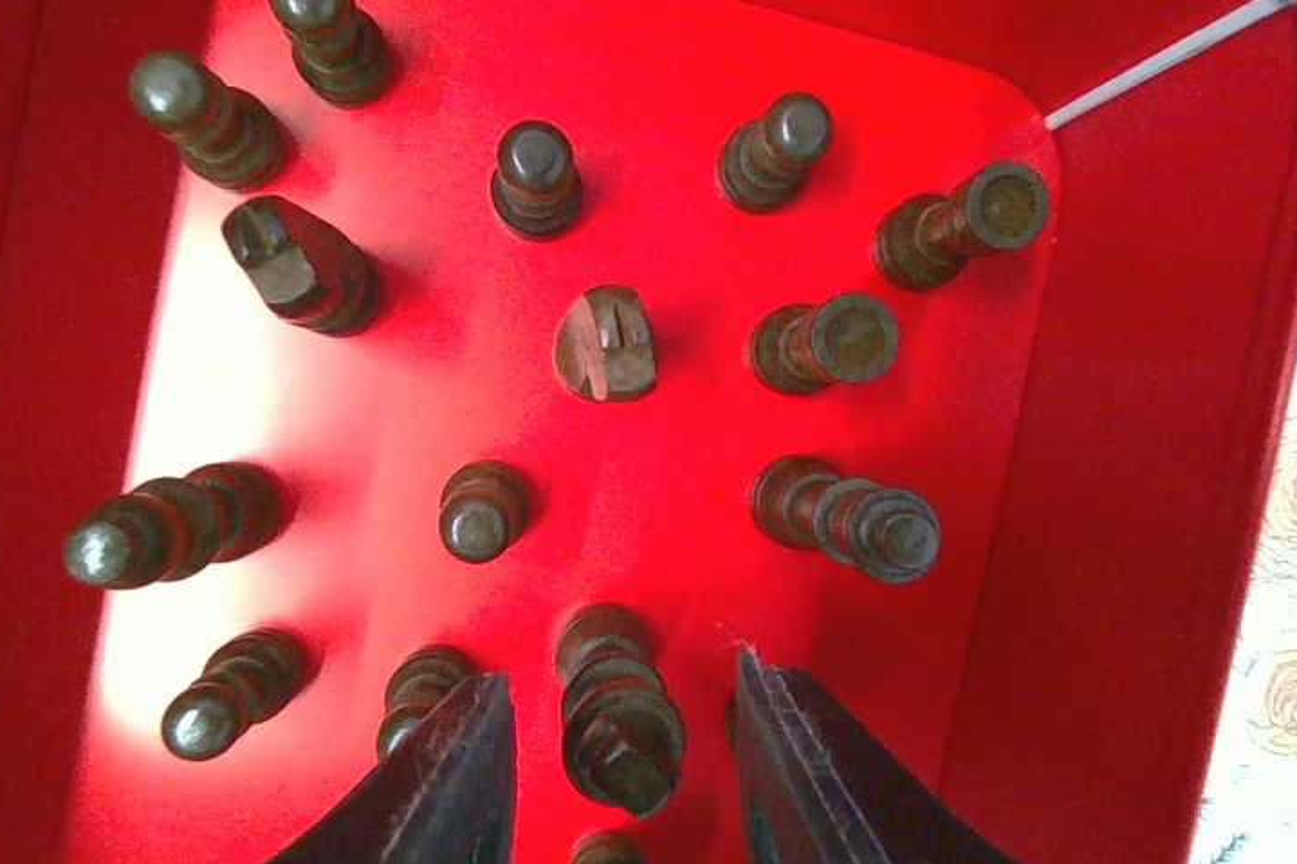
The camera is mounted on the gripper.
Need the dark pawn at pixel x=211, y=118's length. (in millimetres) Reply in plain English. Looks like 26mm.
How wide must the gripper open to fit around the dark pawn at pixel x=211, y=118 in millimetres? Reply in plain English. I'd estimate 12mm.
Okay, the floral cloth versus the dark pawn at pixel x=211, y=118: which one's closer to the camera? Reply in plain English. The dark pawn is nearer.
